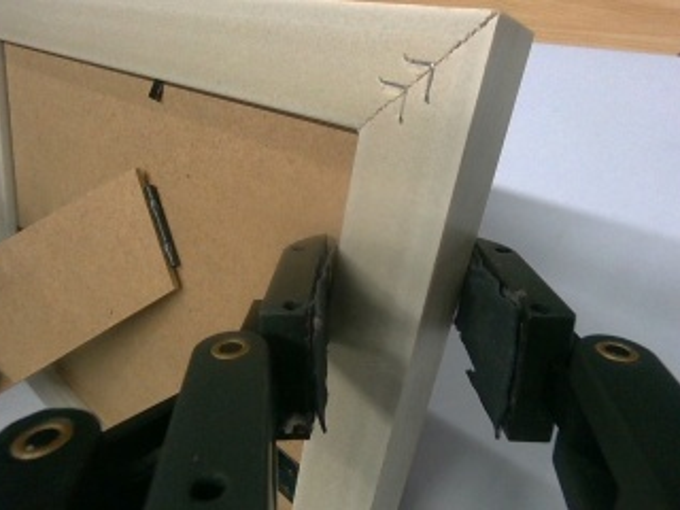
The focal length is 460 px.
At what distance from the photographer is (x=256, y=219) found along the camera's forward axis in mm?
135

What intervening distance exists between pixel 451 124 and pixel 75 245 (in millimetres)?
154

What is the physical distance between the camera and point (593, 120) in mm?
237

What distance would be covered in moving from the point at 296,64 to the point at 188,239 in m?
0.09

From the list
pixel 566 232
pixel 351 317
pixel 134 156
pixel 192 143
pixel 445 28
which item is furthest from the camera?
pixel 566 232

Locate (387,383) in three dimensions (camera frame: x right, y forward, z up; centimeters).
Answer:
(1.0, 9.4, -2.6)

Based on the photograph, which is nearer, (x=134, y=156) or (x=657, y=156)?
(x=134, y=156)

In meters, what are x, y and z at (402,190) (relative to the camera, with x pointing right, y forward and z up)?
(0.012, 0.086, 0.012)

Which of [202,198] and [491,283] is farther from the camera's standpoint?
[202,198]

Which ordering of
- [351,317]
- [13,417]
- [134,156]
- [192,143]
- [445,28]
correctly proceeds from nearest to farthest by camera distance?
[445,28]
[351,317]
[192,143]
[134,156]
[13,417]

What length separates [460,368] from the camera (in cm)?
19.4

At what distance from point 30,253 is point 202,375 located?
0.16 metres

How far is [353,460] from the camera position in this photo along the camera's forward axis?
0.339 feet

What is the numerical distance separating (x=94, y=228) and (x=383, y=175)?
131mm

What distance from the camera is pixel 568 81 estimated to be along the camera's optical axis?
25.7cm

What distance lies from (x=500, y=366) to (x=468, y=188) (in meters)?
0.03

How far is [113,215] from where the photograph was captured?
0.560ft

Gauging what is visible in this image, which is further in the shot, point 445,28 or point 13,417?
point 13,417

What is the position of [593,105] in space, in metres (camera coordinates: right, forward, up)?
(0.136, 0.242, 0.080)

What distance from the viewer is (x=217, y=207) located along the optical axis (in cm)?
14.9

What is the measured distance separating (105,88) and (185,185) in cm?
6.0

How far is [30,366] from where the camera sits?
19.0cm

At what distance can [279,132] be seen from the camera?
0.378 feet
